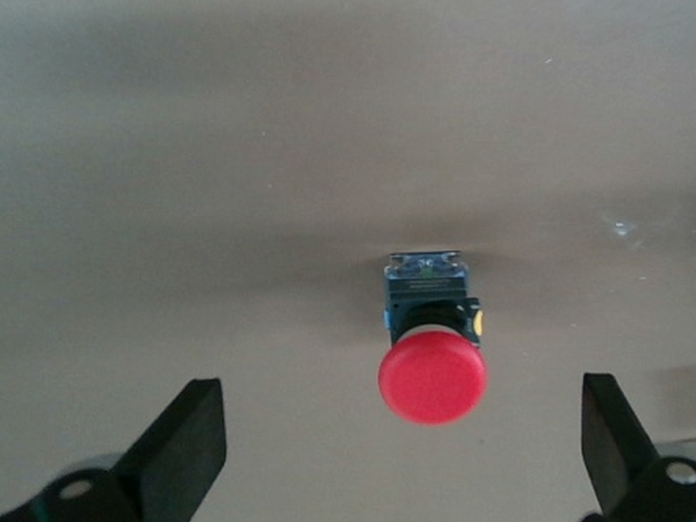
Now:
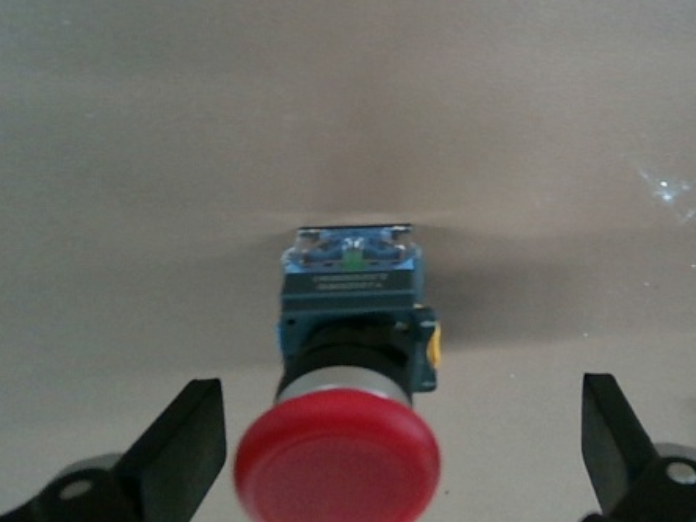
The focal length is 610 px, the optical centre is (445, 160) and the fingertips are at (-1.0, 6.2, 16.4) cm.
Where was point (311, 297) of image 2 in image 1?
[406, 292]
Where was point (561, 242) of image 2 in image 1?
[555, 262]
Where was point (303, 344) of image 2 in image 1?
[404, 317]
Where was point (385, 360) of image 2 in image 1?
[454, 323]
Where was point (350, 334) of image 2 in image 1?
[432, 310]
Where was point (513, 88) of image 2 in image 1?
[519, 164]
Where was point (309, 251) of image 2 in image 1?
[399, 268]
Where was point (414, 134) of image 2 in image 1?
[460, 194]
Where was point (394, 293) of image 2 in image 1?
[454, 290]
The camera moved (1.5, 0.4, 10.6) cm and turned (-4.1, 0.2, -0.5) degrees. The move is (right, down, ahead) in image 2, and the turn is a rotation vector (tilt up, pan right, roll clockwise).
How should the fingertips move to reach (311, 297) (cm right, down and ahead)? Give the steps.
Match in image 1: (406, 292)
Lens distortion: small
Corrected for the turn = (406, 292) rotated by (4.1, -0.2, 0.5) degrees = (403, 247)
Parallax in x = 403 - 311 = 92 px
Pixels from centre = 403 - 445 = -42 px
Depth = (focal length · move right - pixels from centre · move ahead) / parallax = (610 · 1.5 - (-42) · 10.6) / 92 = (915 - (-445.2)) / 92 = 1360.2 / 92 = 14.8 cm
Right of the camera = (x - centre x) · depth / focal length = (311 - 445) · 14.8 / 610 = -3.3 cm
Down from the camera = (y - centre y) · depth / focal length = (297 - 160) · 14.8 / 610 = 3.3 cm
Offset = (right, down, depth) - fingertips = (-3.3, 3.3, 14.8) - (-1.0, 6.2, 16.4) = (-2.3, -2.9, -1.6) cm
Between the fingers? no
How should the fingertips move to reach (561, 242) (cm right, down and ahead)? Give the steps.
Match in image 1: (555, 262)
Lens distortion: small, but the parallax is too slight for a reliable depth
Estimated depth ≈ 18.5 cm
Right of the camera = (x - centre x) · depth / focal length = (561 - 445) · 18.5 / 610 = 3.5 cm
Down from the camera = (y - centre y) · depth / focal length = (242 - 160) · 18.5 / 610 = 2.5 cm
Offset = (right, down, depth) - fingertips = (3.5, 2.5, 18.5) - (-1.0, 6.2, 16.4) = (4.5, -3.7, 2.1) cm
Between the fingers? no
